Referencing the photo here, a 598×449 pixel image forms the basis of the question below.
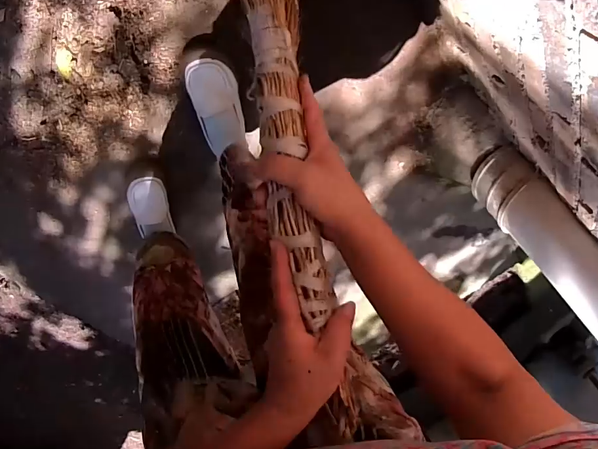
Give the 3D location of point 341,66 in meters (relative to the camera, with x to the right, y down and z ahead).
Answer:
(0.079, -0.313, 0.758)

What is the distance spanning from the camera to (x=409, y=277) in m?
0.329

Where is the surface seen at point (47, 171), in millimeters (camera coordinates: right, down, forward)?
(-556, -87, 753)

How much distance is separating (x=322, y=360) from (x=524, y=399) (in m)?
0.173

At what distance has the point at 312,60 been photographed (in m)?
0.744

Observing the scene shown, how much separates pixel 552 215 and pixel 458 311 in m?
0.477

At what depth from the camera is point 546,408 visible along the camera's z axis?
0.260m

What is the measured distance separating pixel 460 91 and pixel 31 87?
91.4cm

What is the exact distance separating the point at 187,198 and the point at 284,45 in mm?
611

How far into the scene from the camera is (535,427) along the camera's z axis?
9.97 inches

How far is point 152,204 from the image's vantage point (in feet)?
2.717

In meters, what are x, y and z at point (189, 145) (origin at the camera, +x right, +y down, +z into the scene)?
(-0.232, -0.155, 0.811)

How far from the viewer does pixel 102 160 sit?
78.6cm

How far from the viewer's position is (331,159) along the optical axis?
0.355m

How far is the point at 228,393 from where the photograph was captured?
0.508 m

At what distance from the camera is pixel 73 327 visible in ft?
4.086
